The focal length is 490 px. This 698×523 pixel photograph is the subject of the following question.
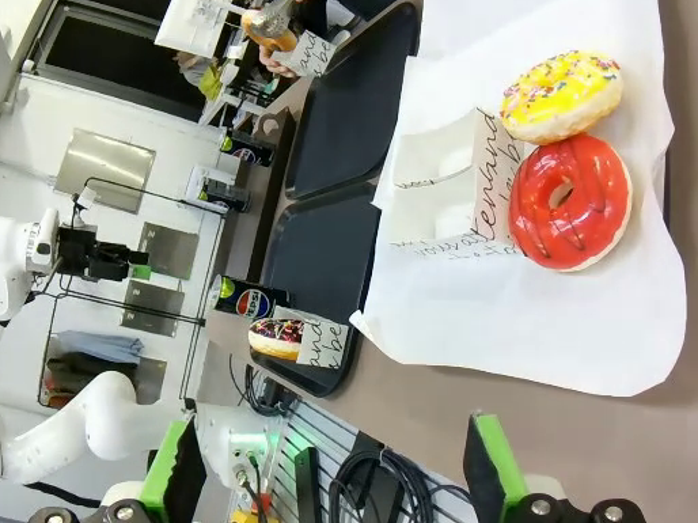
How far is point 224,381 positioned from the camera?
12.452 feet

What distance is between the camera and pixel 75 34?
3506mm

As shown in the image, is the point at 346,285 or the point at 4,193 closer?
the point at 346,285

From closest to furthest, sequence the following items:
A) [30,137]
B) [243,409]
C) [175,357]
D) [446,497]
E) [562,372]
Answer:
[562,372] < [446,497] < [243,409] < [30,137] < [175,357]

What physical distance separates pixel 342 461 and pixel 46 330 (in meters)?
3.73

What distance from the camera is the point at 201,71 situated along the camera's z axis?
2914 mm

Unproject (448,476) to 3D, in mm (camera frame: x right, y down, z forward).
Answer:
(83, 172, 366)

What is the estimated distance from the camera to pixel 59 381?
11.675 ft

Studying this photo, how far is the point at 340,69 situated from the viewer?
79.2 cm

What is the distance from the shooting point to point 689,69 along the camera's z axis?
0.853 ft

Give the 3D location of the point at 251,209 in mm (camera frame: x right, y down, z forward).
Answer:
(-201, -108, 1005)

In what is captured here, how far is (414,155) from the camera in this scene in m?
0.43

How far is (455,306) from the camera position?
1.281ft

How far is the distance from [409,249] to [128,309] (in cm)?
396.6

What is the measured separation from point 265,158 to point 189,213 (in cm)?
334.8

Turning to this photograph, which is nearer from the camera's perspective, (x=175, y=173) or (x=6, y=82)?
(x=6, y=82)

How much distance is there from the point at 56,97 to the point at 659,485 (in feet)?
14.63

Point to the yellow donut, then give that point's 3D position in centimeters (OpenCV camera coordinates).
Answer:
(561, 93), at (13.4, -10.6, 27.8)
